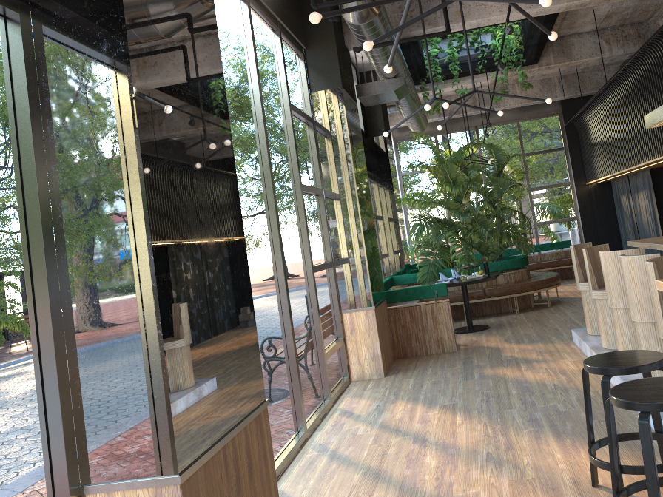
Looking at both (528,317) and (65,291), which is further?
(528,317)

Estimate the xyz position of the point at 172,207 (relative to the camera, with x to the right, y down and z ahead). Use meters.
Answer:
(-0.64, -0.17, 2.70)

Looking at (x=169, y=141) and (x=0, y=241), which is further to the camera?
(x=169, y=141)

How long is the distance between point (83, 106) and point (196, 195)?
2.03 feet

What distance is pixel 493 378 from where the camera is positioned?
6465mm

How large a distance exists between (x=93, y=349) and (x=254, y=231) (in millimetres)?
2583

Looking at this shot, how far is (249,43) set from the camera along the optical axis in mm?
5468

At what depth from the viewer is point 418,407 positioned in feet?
19.3

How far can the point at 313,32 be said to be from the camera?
739 cm

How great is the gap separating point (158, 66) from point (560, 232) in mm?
13423

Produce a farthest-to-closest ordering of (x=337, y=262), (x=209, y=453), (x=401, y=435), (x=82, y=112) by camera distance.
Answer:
(x=337, y=262), (x=401, y=435), (x=209, y=453), (x=82, y=112)

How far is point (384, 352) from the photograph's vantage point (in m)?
7.60

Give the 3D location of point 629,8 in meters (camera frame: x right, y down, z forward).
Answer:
(4.57, -3.67, 9.49)

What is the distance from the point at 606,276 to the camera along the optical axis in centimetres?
551

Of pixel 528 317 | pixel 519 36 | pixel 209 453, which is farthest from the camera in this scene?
pixel 528 317

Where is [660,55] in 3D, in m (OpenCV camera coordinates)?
(4.26, -2.49, 8.04)

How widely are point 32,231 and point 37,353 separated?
1.46 feet

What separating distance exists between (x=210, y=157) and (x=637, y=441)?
3182 millimetres

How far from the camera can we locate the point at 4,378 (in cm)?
233

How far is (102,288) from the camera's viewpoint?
8.32 ft

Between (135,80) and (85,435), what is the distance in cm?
133

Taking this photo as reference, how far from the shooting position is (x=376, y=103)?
8.82m

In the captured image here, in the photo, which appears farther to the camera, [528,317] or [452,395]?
[528,317]
